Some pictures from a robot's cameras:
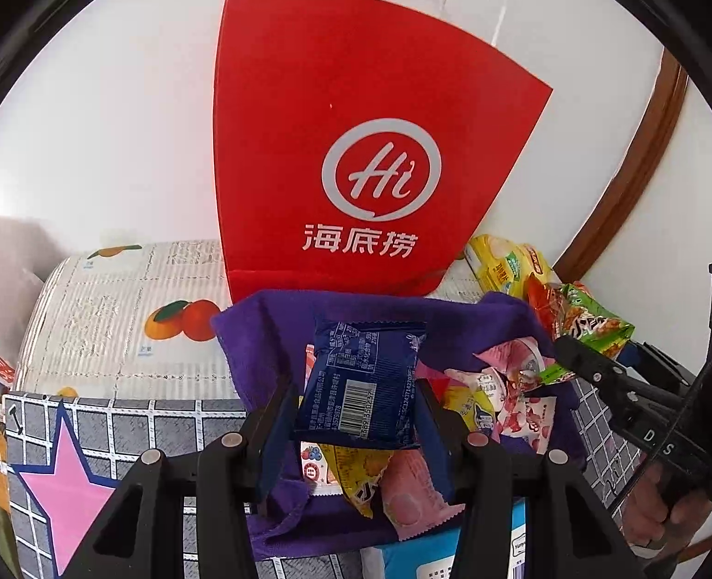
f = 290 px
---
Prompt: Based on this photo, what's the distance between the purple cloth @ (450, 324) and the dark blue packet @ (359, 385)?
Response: 0.207m

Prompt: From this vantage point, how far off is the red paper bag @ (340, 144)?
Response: 0.160m

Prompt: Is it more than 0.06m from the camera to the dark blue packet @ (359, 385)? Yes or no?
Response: yes

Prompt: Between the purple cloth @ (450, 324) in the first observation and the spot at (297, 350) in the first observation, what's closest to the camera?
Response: the spot at (297, 350) in the first observation

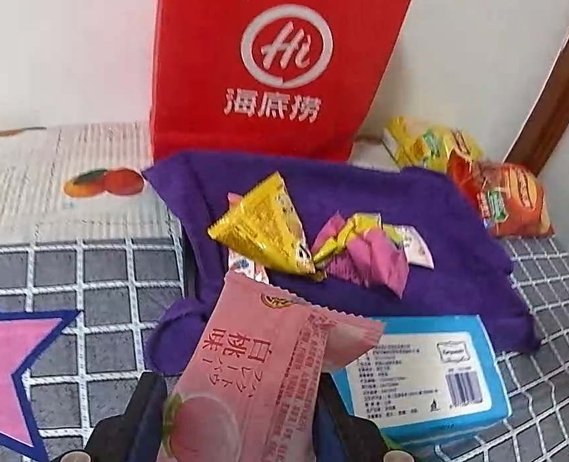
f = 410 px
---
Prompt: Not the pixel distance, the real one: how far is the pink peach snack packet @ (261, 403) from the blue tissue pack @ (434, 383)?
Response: 0.185m

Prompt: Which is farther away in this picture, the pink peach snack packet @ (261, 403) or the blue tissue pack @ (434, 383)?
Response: the blue tissue pack

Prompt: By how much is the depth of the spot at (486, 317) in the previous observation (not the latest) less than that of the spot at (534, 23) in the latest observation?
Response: 0.220m

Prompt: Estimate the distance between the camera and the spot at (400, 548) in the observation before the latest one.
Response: 0.112m

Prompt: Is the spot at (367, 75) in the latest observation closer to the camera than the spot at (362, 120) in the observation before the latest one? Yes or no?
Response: no

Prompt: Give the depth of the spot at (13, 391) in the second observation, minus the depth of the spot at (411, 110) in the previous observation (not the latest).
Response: 0.071m

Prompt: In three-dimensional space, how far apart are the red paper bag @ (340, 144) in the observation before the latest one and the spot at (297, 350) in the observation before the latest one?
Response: 0.169m

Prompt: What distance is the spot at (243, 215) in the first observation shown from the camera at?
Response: 0.189m

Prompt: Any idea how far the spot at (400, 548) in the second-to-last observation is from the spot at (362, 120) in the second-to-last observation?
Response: 0.255m

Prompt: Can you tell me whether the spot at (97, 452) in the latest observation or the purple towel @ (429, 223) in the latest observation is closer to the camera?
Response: the spot at (97, 452) in the latest observation

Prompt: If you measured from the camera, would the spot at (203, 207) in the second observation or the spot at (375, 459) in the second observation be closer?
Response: the spot at (375, 459) in the second observation

